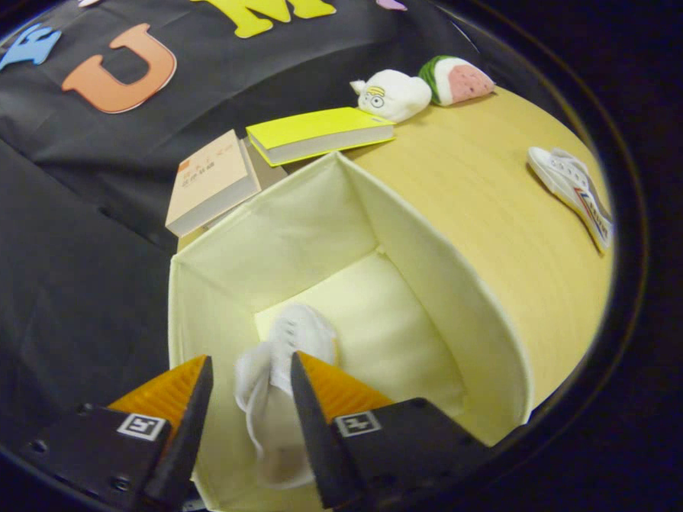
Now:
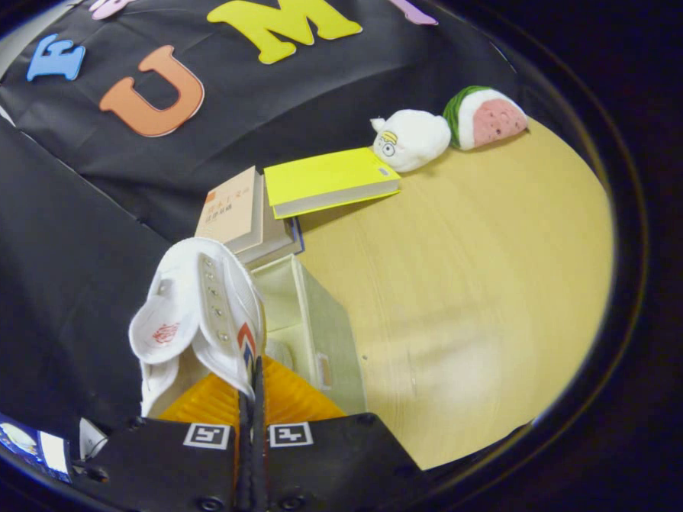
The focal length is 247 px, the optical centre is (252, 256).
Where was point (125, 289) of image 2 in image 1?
[86, 290]
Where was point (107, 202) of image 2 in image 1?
[63, 192]
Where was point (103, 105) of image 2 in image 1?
[66, 85]
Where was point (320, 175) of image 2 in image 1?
[312, 126]
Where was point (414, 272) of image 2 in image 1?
[445, 204]
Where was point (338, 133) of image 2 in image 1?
[313, 99]
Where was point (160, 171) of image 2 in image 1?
[122, 149]
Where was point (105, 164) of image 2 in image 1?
[62, 148]
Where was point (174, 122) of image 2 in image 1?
[140, 96]
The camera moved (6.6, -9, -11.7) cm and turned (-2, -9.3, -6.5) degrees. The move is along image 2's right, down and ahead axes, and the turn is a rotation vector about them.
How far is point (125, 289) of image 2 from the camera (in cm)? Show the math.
Same point in image 1: (86, 290)
Lens distortion: too large to triangulate
Depth by eye ~ 78.9 cm
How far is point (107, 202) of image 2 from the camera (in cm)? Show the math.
Same point in image 1: (63, 192)
Lens distortion: too large to triangulate
Depth by eye ~ 78.4 cm
